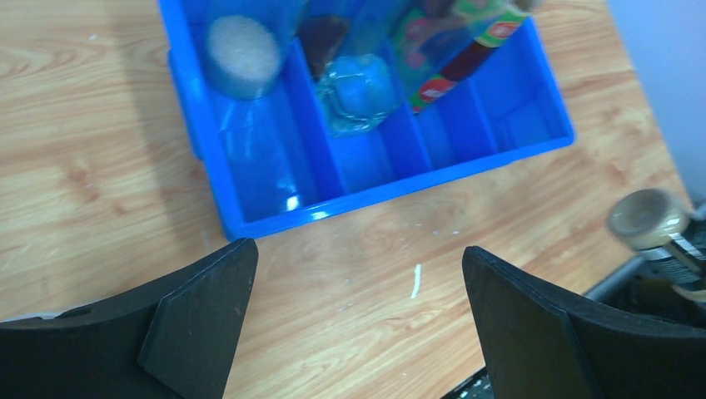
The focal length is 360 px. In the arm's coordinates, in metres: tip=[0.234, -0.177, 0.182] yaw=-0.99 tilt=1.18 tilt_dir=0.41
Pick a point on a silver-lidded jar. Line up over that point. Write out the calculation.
Silver-lidded jar: pixel (653, 224)
Spot straight below the gripper: (278, 273)
Offset right in the picture ≈ 0.181 m
Offset up in the picture ≈ 0.026 m
Picture right, in the arm's axes = (cos(yaw), sin(yaw)) = (cos(-0.99), sin(-0.99)) = (0.549, -0.836)
Picture up, in the arm's axes = (-sin(yaw), cos(yaw)) = (0.836, 0.549)
Move = offset right · picture right + offset up · picture up = 0.181 · (0.549, -0.836) + 0.026 · (0.836, 0.549) = (0.121, -0.137) m
New position = tip + move = (0.234, -0.177) + (0.121, -0.137) = (0.355, -0.314) m
Distance to move = √(0.121² + (-0.137)²) = 0.183 m
Already lined up (within 0.02 m)? 0.183 ≥ 0.02, so no
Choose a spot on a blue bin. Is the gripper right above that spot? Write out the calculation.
Blue bin: pixel (292, 176)
Spot straight below the gripper: (278, 273)
Offset right in the picture ≈ 0.004 m
Offset up in the picture ≈ 0.085 m
Picture right, in the arm's axes = (cos(yaw), sin(yaw)) = (cos(-0.99), sin(-0.99)) = (0.549, -0.836)
Picture up, in the arm's axes = (-sin(yaw), cos(yaw)) = (0.836, 0.549)
Move = offset right · picture right + offset up · picture up = 0.004 · (0.549, -0.836) + 0.085 · (0.836, 0.549) = (0.073, 0.043) m
New position = tip + move = (0.234, -0.177) + (0.073, 0.043) = (0.307, -0.134) m
Distance to move = √(0.073² + 0.043²) = 0.085 m
Lined up (within 0.02 m)? 0.085 ≥ 0.02, so no
